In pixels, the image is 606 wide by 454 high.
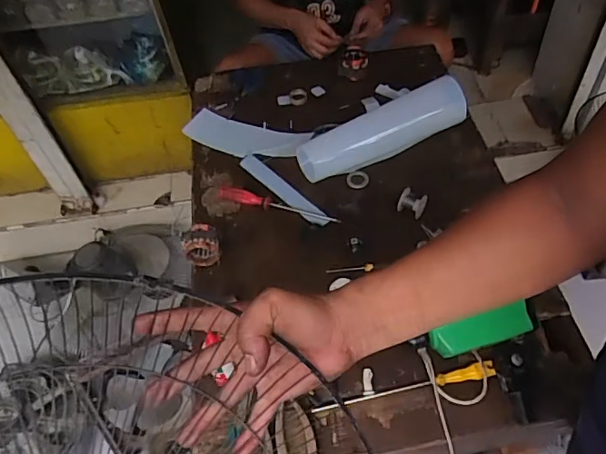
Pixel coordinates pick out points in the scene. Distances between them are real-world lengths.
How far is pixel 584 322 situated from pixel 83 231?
1626 mm

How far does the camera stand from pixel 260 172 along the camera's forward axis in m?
1.128

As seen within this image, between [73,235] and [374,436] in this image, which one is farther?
[73,235]

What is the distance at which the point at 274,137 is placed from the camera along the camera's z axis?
119.3 centimetres

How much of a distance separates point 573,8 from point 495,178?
0.963 metres

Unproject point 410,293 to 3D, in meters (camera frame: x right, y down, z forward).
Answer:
(0.091, 0.057, 0.426)

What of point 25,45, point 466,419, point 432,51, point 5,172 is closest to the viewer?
point 466,419

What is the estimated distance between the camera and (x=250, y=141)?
119.5 cm

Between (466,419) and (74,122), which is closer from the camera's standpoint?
(466,419)

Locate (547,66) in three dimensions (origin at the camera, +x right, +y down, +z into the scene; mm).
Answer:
(925, -608, 1862)

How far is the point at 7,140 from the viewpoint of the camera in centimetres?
166.7

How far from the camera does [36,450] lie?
4.443 ft

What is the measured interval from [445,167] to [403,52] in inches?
16.88

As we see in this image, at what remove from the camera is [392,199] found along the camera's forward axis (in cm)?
102.7

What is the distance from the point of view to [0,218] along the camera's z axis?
71.12 inches

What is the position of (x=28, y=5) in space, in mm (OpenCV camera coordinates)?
(-720, -584, 1416)

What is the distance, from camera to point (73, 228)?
5.940ft

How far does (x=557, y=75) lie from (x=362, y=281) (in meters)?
1.708

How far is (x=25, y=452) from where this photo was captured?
1.347 m

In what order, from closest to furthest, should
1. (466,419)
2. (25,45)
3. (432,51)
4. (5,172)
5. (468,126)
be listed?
(466,419) → (468,126) → (432,51) → (25,45) → (5,172)

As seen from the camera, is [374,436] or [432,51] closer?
[374,436]

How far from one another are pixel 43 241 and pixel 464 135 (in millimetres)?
1481

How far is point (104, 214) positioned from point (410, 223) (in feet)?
3.964
